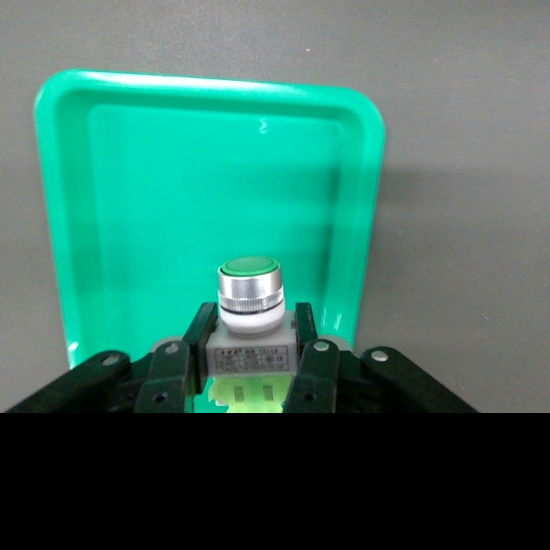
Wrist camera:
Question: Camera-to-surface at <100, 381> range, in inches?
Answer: 3.9

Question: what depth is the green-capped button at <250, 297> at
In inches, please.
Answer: 5.2

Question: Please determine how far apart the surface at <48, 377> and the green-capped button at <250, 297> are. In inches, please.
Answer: 13.9

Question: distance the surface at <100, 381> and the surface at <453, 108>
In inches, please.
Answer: 11.7

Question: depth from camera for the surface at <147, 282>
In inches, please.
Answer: 12.5

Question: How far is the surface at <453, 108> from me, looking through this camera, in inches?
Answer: 10.8

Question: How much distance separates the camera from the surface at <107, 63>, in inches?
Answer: 10.4

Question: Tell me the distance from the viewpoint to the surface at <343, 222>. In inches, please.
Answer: 11.3

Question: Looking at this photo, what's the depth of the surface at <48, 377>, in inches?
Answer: 13.9

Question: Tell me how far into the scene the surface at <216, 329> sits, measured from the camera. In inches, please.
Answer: 5.7

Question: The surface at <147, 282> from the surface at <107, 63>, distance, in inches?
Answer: 7.7

